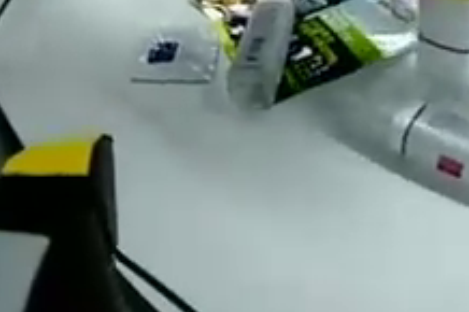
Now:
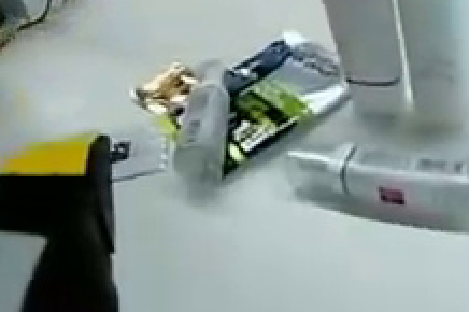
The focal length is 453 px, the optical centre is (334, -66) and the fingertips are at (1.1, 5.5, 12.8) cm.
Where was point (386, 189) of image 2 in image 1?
[446, 158]
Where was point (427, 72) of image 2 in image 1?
out of view
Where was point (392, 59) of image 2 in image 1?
out of view
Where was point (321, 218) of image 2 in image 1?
[369, 172]
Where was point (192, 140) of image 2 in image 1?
[250, 59]
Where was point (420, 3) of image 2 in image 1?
out of view
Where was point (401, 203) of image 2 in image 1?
[457, 176]
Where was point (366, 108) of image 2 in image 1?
[430, 67]
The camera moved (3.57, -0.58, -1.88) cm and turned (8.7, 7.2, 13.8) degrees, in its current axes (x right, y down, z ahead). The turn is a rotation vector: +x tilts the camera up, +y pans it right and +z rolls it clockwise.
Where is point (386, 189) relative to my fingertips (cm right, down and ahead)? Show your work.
Match in image 1: (446, 158)
Lens distortion: too large to triangulate
Estimated depth ≈ 22.3 cm
Right of the camera ≈ 2.9 cm
Down from the camera ≈ 14.2 cm
Offset = (right, down, depth) - fingertips = (2.9, 14.2, 22.3) - (1.1, 5.5, 12.8) = (1.8, 8.7, 9.5) cm
Between the fingers? no
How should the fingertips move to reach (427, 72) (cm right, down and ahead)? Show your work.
Match in image 1: out of view, so can't triangulate
Estimated depth ≈ 26.9 cm
Right of the camera ≈ 5.7 cm
Down from the camera ≈ 8.6 cm
Offset = (right, down, depth) - fingertips = (5.7, 8.6, 26.9) - (1.1, 5.5, 12.8) = (4.6, 3.1, 14.1) cm
Between the fingers? no
